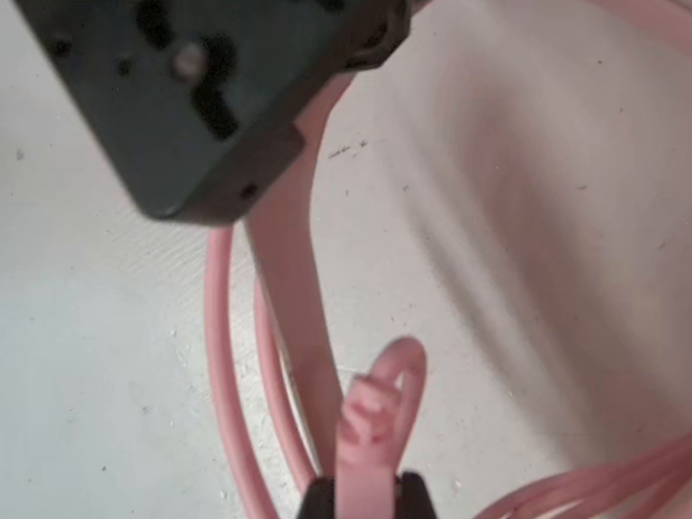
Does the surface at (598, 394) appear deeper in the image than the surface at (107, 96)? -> Yes
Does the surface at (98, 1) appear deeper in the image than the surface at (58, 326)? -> No
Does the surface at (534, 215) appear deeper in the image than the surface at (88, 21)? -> Yes
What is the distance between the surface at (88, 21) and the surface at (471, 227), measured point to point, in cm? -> Best guess: 18.0 centimetres.
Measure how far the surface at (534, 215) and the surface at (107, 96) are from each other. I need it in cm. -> Estimated: 18.4 centimetres.
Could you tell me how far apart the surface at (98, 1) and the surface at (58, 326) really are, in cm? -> Around 24.2 centimetres.
